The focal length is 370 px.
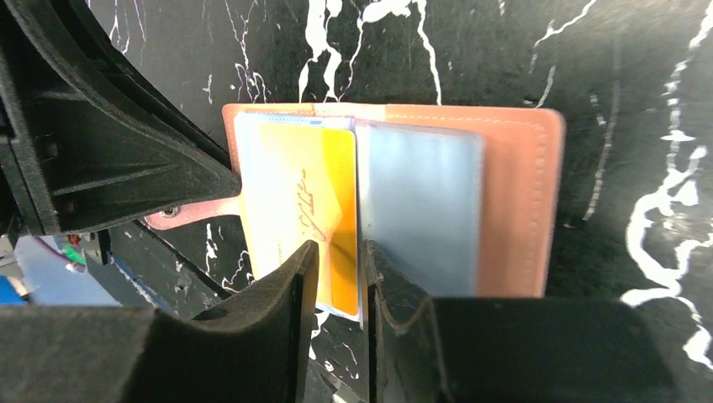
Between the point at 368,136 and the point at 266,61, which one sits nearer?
the point at 368,136

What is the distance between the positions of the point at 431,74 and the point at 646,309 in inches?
4.01

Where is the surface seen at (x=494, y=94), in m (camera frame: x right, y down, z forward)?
(0.045, -0.036, 0.118)

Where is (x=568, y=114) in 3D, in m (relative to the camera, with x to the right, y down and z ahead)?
(0.063, -0.027, 0.108)

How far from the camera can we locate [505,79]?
4.53 inches

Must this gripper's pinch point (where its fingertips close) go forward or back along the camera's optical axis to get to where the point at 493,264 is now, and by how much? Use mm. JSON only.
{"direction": "back", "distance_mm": 23}

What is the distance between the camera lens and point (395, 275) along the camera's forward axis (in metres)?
0.102

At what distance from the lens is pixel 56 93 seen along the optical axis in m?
0.120

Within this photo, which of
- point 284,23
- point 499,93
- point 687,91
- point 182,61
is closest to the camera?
point 687,91

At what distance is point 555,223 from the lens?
120mm

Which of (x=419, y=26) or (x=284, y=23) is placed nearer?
(x=419, y=26)

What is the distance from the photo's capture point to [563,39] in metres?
0.104

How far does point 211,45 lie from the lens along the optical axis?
0.613 ft

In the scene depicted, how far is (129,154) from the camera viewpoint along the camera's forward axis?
152 millimetres

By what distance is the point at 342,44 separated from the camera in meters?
0.144

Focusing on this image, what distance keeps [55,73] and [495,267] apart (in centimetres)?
16.2

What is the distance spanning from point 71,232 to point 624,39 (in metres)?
0.207

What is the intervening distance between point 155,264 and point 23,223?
0.178 metres

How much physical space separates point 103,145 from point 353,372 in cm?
16.3

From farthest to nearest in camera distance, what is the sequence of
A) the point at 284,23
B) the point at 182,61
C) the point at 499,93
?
the point at 182,61 → the point at 284,23 → the point at 499,93

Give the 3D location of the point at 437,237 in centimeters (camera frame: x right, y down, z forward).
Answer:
(2.9, 1.1, 13.1)

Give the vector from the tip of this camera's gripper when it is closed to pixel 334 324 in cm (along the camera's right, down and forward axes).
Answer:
(-0.5, 4.7, 4.8)

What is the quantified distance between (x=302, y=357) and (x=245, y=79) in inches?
5.21

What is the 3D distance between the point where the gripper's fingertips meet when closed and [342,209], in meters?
0.016

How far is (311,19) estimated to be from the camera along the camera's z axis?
0.149 metres

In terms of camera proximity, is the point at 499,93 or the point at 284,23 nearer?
the point at 499,93

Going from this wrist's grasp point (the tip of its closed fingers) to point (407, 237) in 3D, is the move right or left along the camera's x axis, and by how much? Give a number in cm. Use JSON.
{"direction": "right", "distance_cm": 2.7}
